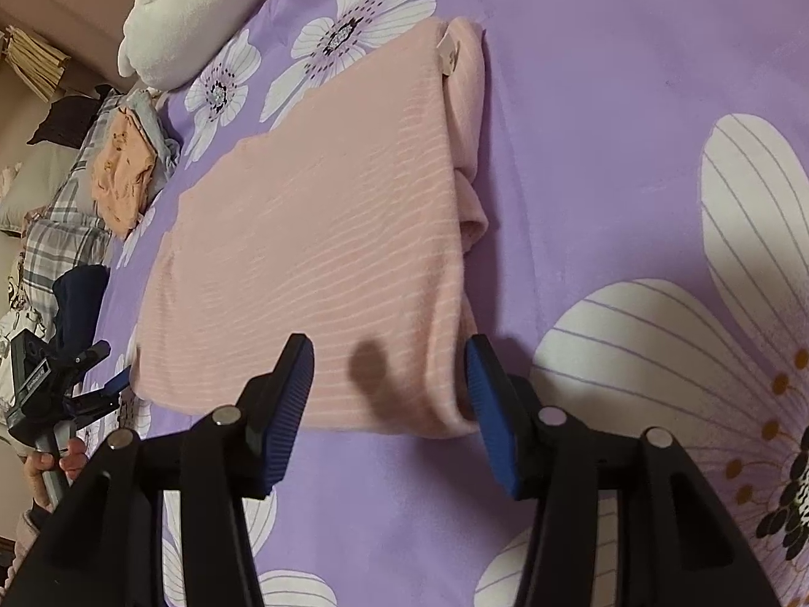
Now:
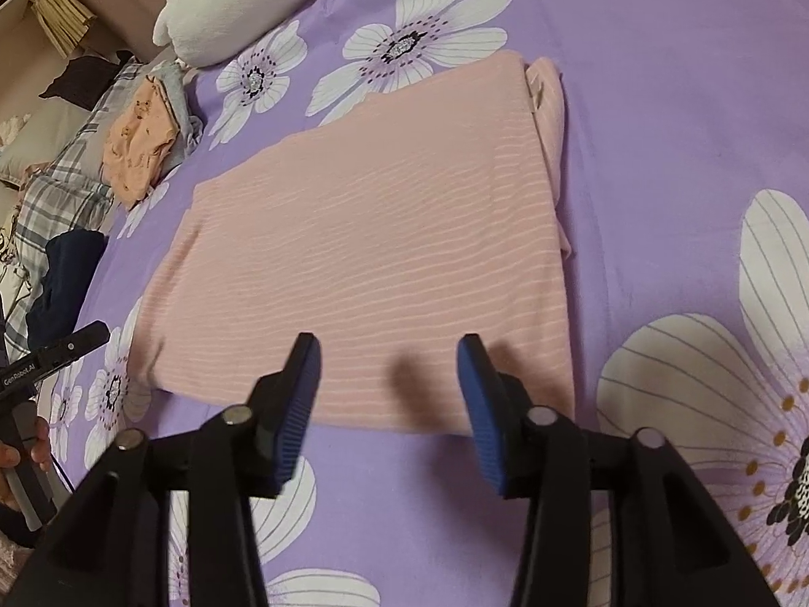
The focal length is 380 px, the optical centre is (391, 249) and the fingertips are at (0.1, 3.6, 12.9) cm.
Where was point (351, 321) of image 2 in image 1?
[276, 322]
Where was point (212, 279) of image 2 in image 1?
[183, 296]
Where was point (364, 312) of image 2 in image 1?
[287, 311]
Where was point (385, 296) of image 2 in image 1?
[302, 293]
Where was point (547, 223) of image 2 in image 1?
[442, 191]
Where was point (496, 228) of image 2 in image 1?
[396, 206]
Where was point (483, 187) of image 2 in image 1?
[387, 166]
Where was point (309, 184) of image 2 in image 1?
[255, 190]
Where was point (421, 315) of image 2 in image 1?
[331, 309]
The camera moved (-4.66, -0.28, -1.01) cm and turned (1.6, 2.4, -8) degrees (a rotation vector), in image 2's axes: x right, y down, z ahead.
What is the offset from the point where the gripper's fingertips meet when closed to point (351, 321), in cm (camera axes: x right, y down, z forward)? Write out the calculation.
Match in image 1: (276, 322)
Lens distortion: small
Corrected for the turn = (276, 322) rotated by (-1.6, -2.4, 8) degrees = (248, 316)
Shift in x = 248 - 351 = -103 px
Pixels from centre = 248 - 391 = -143 px
Depth = (focal length * move right - pixels from centre * move ahead) / shift = (380 * (-4.66) - (-143) * (-1.01)) / (-103) = (-1770.8 - 144.43) / (-103) = -1915.23 / (-103) = 18.6 cm
Right of the camera = (x - centre x) * depth / focal length = (351 - 391) * 18.6 / 380 = -2.0 cm
Down from the camera = (y - centre y) * depth / focal length = (321 - 249) * 18.6 / 380 = 3.5 cm
Offset = (right, down, depth) - fingertips = (-2.0, 3.5, 18.6) - (0.1, 3.6, 12.9) = (-2.1, -0.1, 5.7) cm
Between the fingers? no
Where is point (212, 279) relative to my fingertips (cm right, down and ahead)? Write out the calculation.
Match in image 1: (183, 296)
Lens distortion: too large to triangulate
Depth: about 29.8 cm
Right of the camera: about -15.2 cm
Down from the camera: about 2.6 cm
Offset = (right, down, depth) - fingertips = (-15.2, 2.6, 29.8) - (0.1, 3.6, 12.9) = (-15.3, -1.0, 16.9) cm
Between the fingers? no
